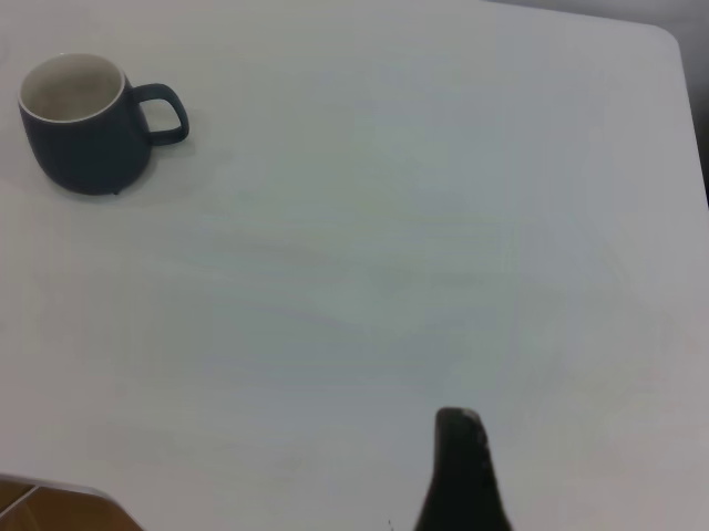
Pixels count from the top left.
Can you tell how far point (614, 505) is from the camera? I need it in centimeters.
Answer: approximately 44.9 cm
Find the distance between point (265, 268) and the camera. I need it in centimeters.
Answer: approximately 53.4 cm
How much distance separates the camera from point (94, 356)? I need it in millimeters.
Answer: approximately 491 mm
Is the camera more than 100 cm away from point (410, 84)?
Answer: nope
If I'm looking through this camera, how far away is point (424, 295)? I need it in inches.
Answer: approximately 20.7 in
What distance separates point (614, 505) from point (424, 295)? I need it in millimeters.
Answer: approximately 194 mm
